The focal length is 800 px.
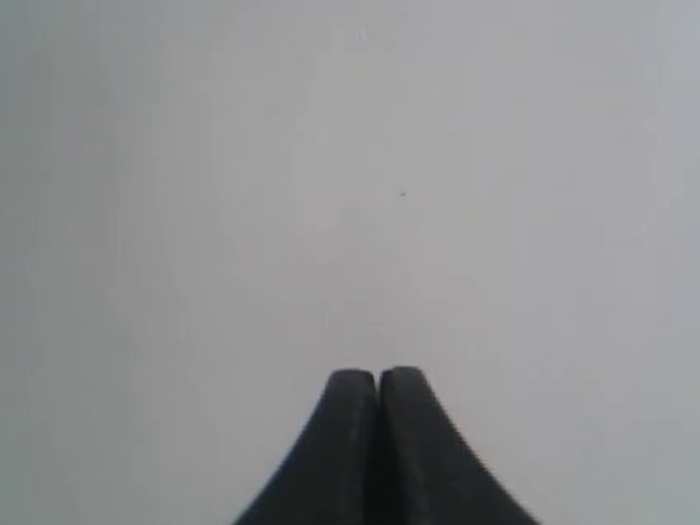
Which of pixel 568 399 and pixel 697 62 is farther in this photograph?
pixel 568 399

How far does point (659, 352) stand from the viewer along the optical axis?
0.518 m

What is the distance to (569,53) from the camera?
500mm

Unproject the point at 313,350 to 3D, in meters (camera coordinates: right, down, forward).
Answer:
(-0.025, 0.060, 0.558)

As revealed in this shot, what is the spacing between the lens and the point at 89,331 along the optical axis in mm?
585

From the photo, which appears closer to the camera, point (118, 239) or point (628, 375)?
point (628, 375)

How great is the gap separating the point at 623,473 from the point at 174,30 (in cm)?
41.8

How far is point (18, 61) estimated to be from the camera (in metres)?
0.563

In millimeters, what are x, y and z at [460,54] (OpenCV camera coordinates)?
(71, -134, 512)

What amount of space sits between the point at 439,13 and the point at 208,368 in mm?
288

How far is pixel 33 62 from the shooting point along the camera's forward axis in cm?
56.2

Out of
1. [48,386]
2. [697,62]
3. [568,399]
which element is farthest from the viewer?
[48,386]

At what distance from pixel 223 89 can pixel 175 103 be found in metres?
0.035

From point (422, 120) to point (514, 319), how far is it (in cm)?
14.4

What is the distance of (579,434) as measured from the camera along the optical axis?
0.535 metres

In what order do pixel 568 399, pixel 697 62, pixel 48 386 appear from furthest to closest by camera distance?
pixel 48 386, pixel 568 399, pixel 697 62

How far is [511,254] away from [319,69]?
17.6 cm

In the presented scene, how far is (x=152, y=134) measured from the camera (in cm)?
55.6

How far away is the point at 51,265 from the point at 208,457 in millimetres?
176

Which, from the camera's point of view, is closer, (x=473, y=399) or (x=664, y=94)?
(x=664, y=94)

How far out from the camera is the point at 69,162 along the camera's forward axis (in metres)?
0.569

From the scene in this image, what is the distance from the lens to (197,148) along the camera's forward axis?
1.809 ft

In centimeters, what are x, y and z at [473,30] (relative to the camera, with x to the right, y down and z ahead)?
(7.9, -14.9, 50.8)
